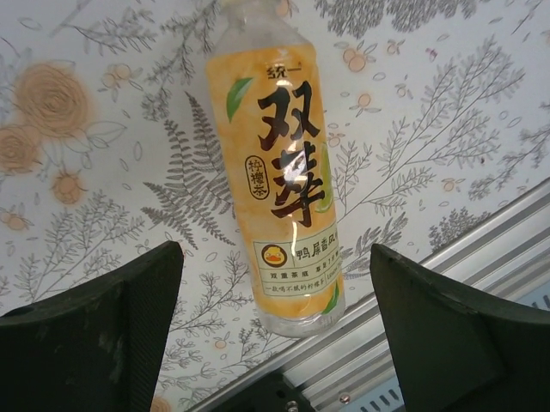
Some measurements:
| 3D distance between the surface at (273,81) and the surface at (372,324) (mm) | 230 |
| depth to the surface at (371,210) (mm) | 258 |
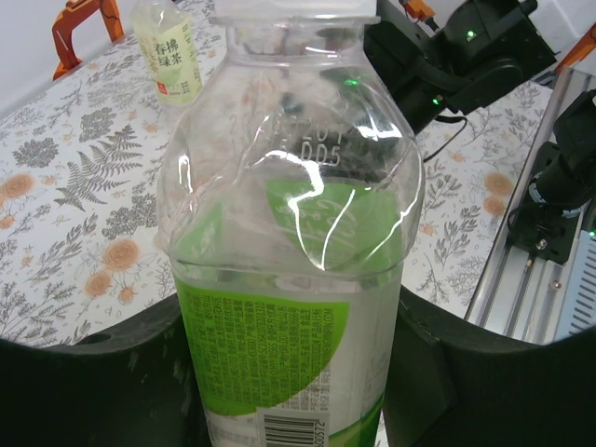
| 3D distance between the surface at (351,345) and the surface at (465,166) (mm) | 516 |
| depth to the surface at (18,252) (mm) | 439 |
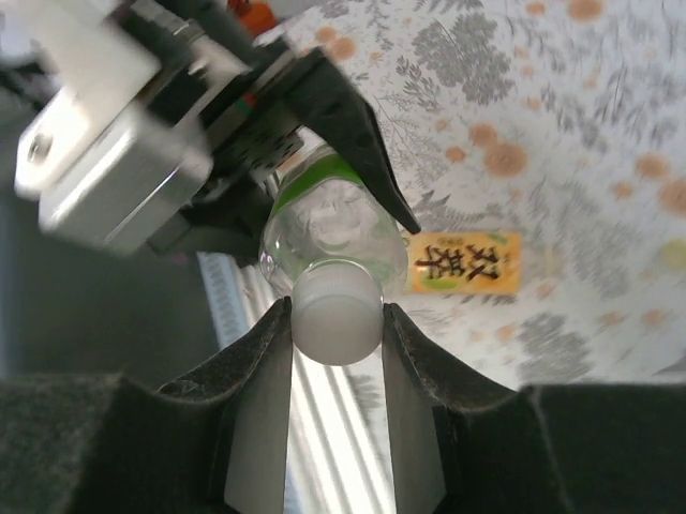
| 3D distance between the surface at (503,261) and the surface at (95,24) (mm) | 355 |
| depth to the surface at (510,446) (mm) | 45 |
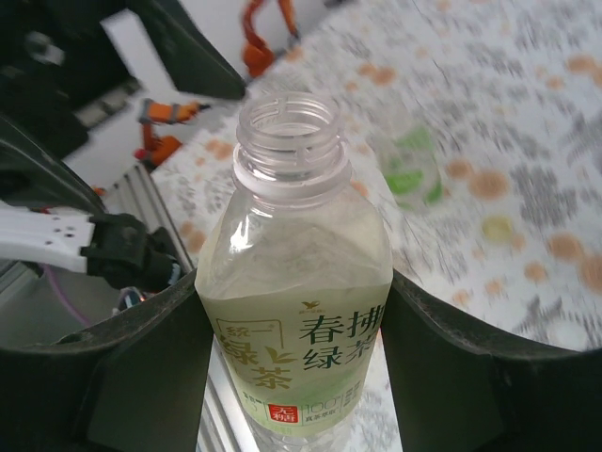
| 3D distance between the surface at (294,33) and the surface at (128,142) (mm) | 420 |
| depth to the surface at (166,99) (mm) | 737 |
